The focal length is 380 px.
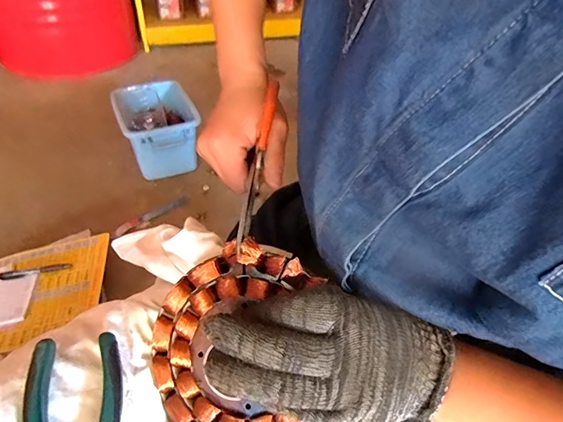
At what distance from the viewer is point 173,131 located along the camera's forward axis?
944 mm

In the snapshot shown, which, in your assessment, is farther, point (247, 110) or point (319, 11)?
point (247, 110)

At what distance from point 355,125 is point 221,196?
0.83 m

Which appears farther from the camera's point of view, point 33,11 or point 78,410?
point 33,11

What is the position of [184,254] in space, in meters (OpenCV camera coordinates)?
(-0.081, 0.037, 0.313)

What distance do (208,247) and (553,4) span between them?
0.24m

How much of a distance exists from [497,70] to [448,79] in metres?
0.02

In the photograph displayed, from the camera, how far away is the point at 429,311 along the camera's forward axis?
0.24 meters

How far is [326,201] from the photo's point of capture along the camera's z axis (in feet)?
0.77

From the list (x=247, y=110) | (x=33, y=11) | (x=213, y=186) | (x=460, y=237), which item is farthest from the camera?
(x=33, y=11)

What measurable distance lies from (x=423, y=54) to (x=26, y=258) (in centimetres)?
73.6

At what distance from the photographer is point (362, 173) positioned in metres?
0.21

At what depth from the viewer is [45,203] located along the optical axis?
3.022 feet

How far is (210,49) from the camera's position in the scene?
1665mm

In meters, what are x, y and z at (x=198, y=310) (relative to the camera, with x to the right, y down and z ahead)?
(-0.058, 0.070, 0.257)

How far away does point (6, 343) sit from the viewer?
54.2cm

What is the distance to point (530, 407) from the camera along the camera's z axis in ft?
0.71

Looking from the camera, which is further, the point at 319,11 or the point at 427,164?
the point at 319,11

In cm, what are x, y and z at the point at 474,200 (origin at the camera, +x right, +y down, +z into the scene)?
(8.8, -0.4, 18.0)

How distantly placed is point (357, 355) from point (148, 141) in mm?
851

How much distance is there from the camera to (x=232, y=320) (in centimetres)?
22.0

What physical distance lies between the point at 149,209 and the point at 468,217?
0.86 meters

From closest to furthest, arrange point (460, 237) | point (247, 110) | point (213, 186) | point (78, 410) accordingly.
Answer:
point (460, 237) → point (78, 410) → point (247, 110) → point (213, 186)
